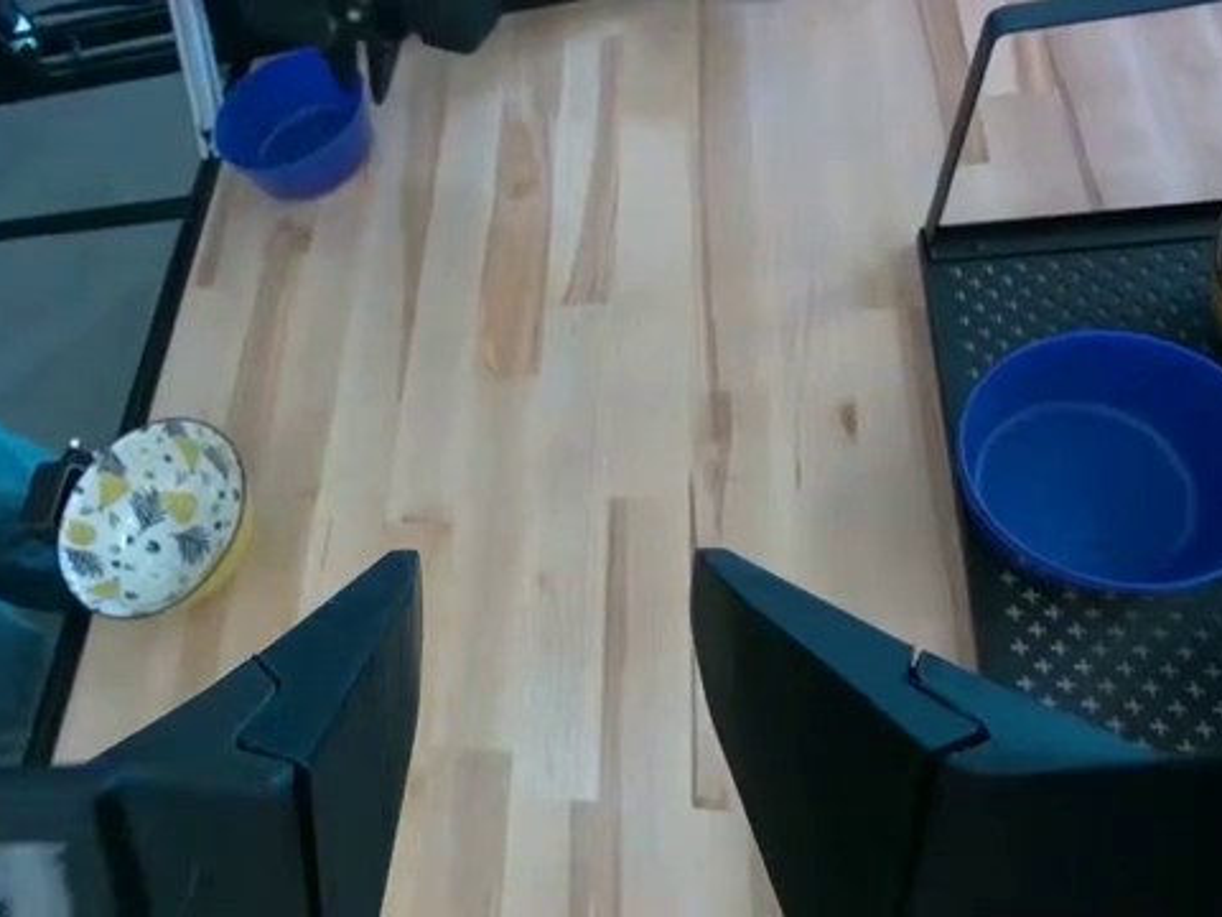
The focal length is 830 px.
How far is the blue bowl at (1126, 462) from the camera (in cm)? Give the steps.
Real size ~ 11.5 cm
Opposite edges: (1125, 334), (1125, 592)
Size in pixels = 592 - 334 = 258 px
Depth = focal length * real size / size in pixels = 830 * 11.5 / 258 = 37.0 cm
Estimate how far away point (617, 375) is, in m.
0.489
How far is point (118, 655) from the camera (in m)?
0.493
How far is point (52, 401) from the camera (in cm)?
178.9
